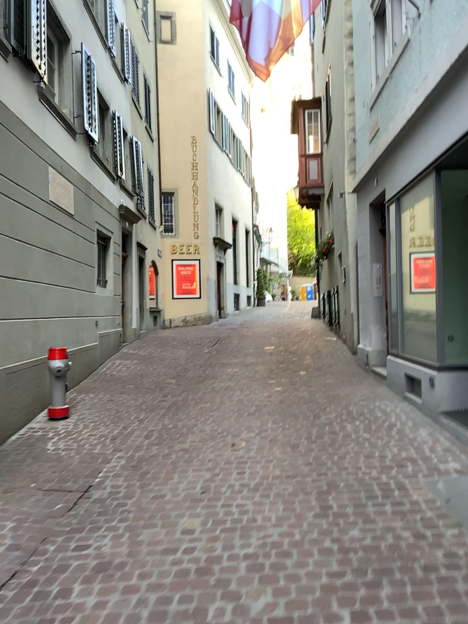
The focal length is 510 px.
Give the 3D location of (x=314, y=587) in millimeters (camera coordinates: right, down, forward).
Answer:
(362, 1254, 2285)

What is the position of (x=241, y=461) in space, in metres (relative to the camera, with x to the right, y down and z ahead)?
(0.06, 1.21, 4.00)

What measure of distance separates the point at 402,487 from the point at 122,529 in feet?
5.77

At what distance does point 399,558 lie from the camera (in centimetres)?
246

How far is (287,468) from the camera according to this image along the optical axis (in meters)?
3.76

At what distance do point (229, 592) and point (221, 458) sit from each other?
1771 mm

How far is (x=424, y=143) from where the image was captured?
487 centimetres

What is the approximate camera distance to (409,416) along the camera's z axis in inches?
194

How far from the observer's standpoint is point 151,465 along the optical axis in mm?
4031

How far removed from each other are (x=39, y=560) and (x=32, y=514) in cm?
59

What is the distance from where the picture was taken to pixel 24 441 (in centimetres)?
472

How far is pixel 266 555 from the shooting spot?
260cm

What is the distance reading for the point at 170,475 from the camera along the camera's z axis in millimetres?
3803

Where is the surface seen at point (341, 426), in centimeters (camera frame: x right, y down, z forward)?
(99, 111, 469)

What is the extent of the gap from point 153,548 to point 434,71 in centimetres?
403

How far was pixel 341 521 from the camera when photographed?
287 centimetres
